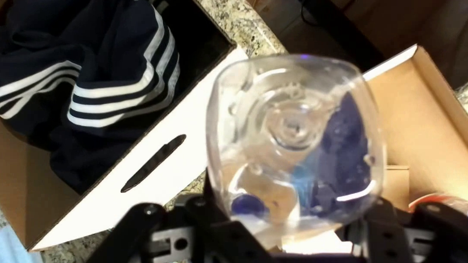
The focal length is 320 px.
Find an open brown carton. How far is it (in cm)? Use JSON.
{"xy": [431, 125], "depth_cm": 43.5}
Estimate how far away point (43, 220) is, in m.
0.418
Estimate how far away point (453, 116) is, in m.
0.423
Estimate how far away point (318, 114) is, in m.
0.125
